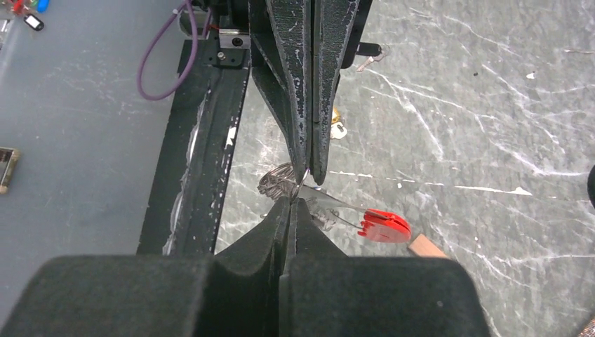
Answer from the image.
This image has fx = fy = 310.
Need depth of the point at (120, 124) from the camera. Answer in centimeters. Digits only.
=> 51.2
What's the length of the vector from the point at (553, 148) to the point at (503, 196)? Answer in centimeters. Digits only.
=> 10.1
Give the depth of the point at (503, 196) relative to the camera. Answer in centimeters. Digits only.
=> 41.7
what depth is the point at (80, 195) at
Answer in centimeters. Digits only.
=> 49.0
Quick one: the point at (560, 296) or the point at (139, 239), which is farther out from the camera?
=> point at (139, 239)
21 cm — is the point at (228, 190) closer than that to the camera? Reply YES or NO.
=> NO
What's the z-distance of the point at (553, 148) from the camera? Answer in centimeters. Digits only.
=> 42.3
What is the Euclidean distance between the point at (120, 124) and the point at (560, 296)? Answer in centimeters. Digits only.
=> 69.1
